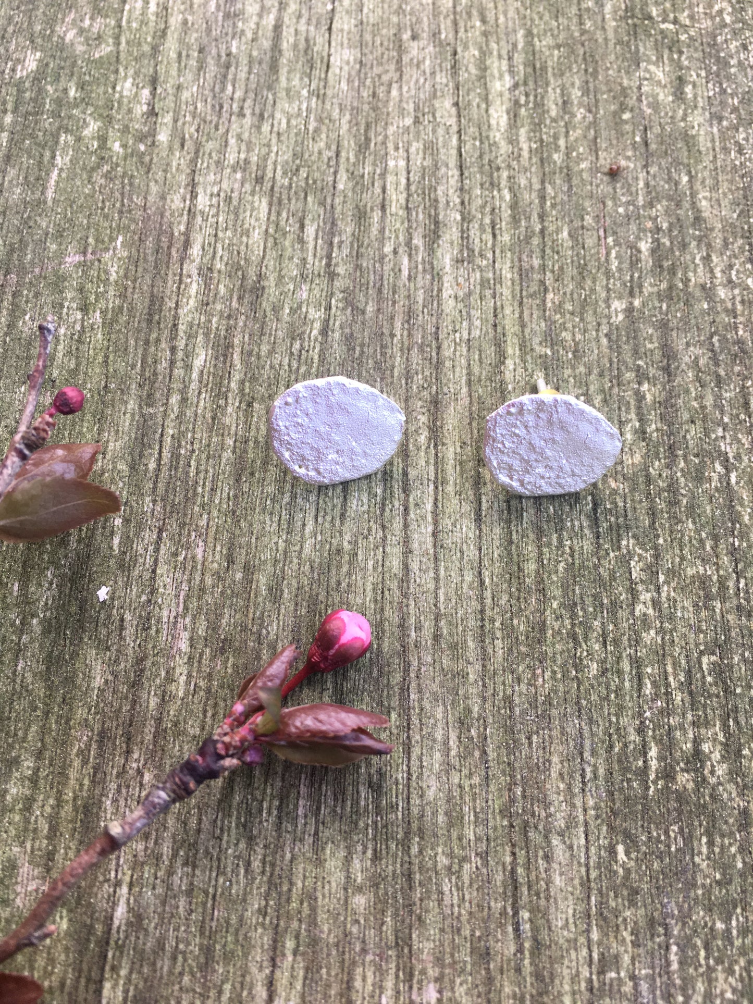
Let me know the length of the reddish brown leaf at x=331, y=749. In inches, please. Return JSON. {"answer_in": 0.4}
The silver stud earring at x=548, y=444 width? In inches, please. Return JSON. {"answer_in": 0.5}
